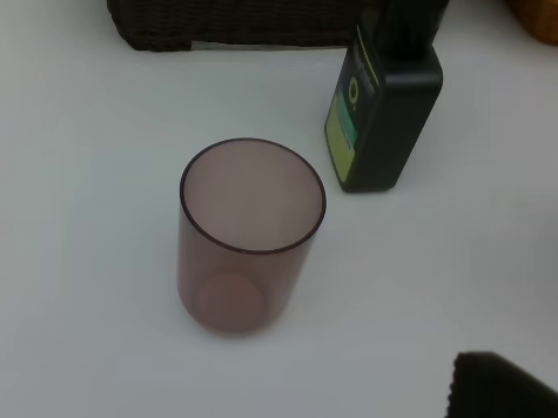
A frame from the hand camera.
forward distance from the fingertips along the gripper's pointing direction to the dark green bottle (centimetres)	28.3
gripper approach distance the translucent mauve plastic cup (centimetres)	25.3
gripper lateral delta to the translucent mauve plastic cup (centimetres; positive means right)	2.9
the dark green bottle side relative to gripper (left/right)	right
